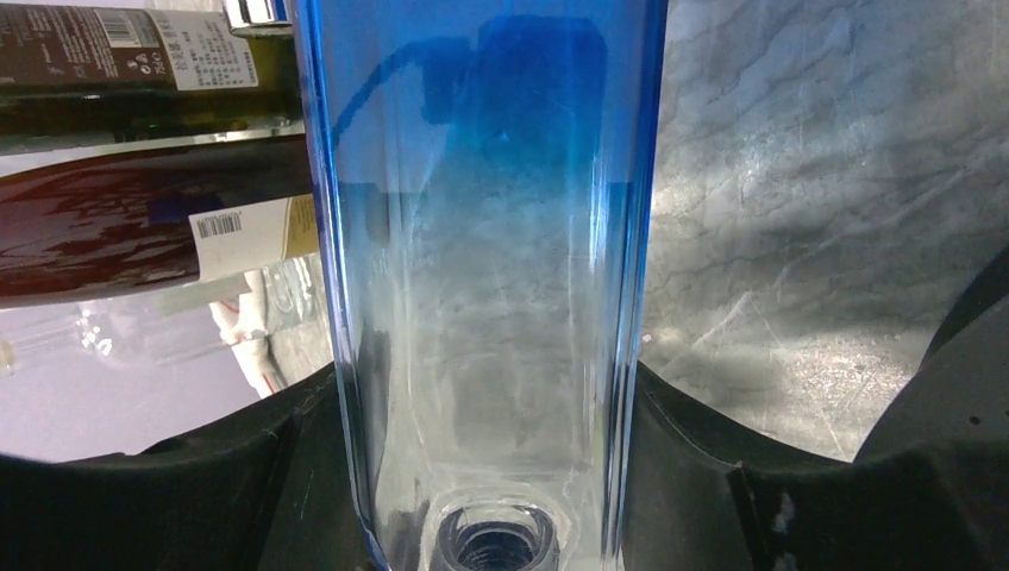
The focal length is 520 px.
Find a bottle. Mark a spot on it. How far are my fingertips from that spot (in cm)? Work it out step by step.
Where the fingertips would meet: at (493, 348), depth ≈ 14.9 cm
Bottle: at (135, 220), depth ≈ 25.3 cm
Ahead = object depth - fingertip depth = 25.3 - 14.9 = 10.4 cm
Right of the fingertips ≈ -18.2 cm
Down from the fingertips ≈ -5.0 cm
Straight-line distance = sqrt(ahead^2 + right^2 + down^2) = sqrt(10.4^2 + (-18.2)^2 + (-5.0)^2) = 21.5 cm
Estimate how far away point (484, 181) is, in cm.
9.6
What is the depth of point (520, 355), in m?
0.104
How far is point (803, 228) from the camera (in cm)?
14.5
